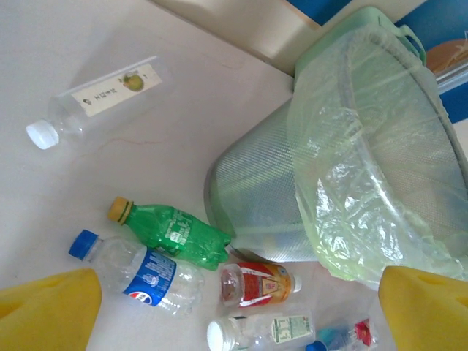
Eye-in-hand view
Prompt: To bring the translucent whitish plastic bottle at (134, 270) to the middle of the view, should the image content be dragged left or right?
Response: right

Prompt: Going by the picture, should the translucent whitish plastic bottle at (134, 270) be shifted left or right to make it more off-centre?
Response: left

